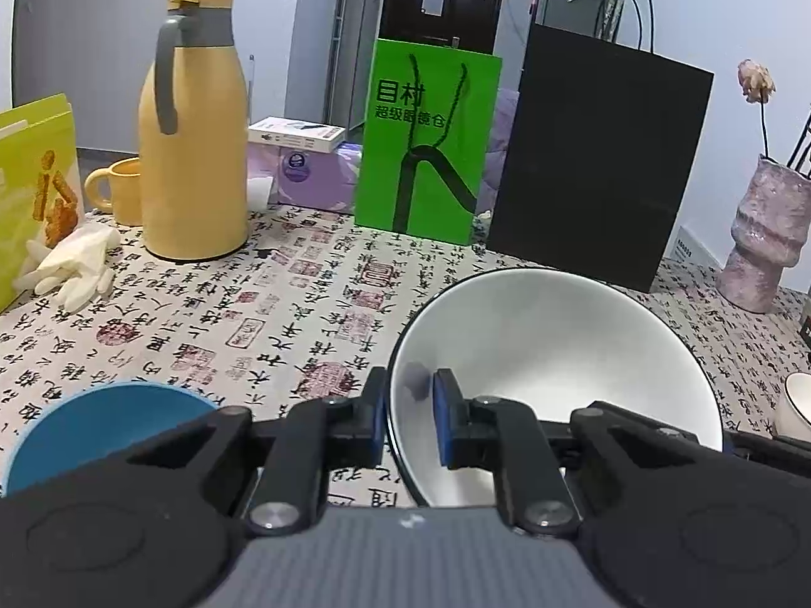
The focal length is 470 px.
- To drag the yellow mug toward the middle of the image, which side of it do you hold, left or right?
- Right.
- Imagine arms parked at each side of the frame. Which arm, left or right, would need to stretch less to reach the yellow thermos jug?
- Left.
